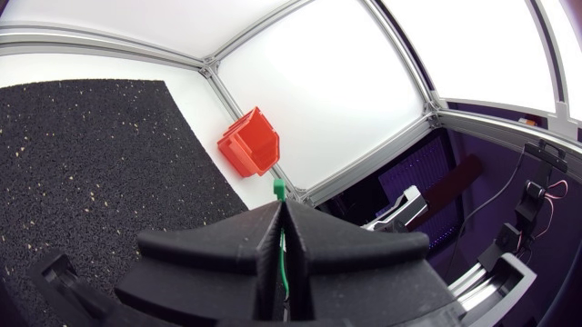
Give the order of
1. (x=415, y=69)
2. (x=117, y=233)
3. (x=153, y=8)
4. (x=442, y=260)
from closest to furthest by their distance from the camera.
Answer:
(x=117, y=233) < (x=153, y=8) < (x=415, y=69) < (x=442, y=260)

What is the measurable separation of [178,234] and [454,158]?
3314 millimetres

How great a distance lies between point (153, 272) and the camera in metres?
0.033

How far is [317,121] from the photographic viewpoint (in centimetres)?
82.3

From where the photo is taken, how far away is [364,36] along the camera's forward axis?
2.351ft

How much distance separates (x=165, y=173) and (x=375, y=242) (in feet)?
1.164

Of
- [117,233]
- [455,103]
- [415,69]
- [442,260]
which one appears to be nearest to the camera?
[117,233]

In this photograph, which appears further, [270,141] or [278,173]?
[278,173]

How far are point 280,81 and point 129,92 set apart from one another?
0.588m

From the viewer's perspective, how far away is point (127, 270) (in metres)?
0.156

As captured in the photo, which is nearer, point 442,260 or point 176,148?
point 176,148

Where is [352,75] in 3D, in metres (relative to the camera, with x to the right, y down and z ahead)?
(0.282, -0.292, 0.764)

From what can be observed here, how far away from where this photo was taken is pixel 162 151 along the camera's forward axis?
0.336 meters

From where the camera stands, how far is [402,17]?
1.957 ft

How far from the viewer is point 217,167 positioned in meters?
0.512

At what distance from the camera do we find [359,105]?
31.11 inches

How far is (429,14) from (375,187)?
1881mm

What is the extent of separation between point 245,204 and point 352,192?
71.52 inches

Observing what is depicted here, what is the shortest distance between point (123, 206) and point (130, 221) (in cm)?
2.1

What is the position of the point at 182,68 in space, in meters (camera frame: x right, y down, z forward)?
(-0.352, -0.280, 0.626)

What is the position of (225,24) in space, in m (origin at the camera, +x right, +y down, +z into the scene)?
(-0.202, -0.434, 0.613)

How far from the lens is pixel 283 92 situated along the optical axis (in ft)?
2.652

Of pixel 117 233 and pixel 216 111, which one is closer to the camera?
pixel 117 233
